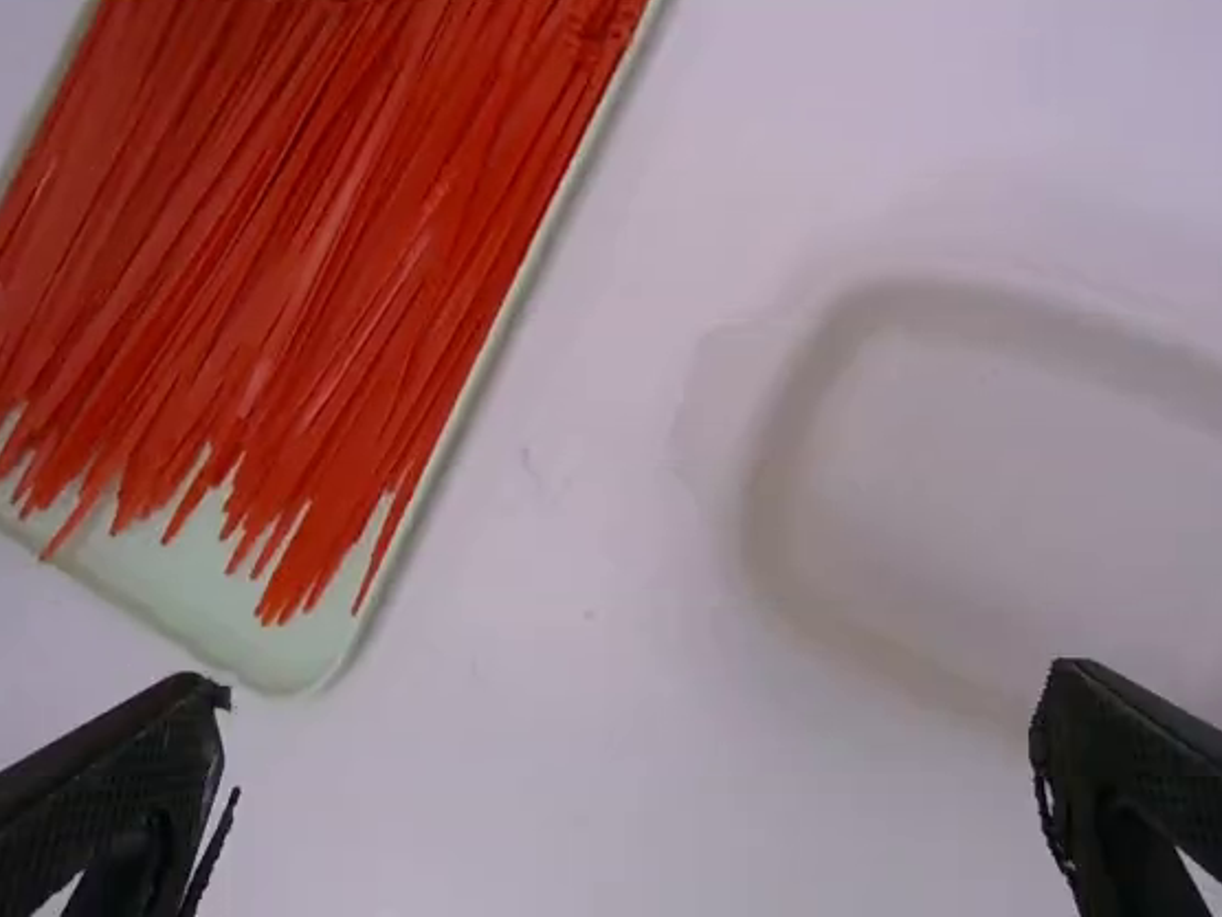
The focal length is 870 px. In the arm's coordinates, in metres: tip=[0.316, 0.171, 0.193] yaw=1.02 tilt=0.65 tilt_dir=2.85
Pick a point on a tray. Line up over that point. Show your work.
Tray: at (176, 588)
Going straight down, the gripper lands at: (759, 600)
Offset right in the picture: about -0.243 m
Offset up in the picture: about 0.004 m
Picture right, in the arm's axes = (cos(yaw), sin(yaw)) = (cos(1.02), sin(1.02)) = (0.523, 0.852)
Picture up, in the arm's axes = (-sin(yaw), cos(yaw)) = (-0.852, 0.523)
Move = offset right * picture right + offset up * picture up = -0.243 * (0.523, 0.852) + 0.004 * (-0.852, 0.523) = (-0.130, -0.205) m
New position = tip + move = (0.316, 0.171) + (-0.130, -0.205) = (0.186, -0.034) m
Length of the move = sqrt((-0.130)^2 + (-0.205)^2) = 0.243 m
Lined up before moving (within 0.02 m)? 0.243 >= 0.02, so no
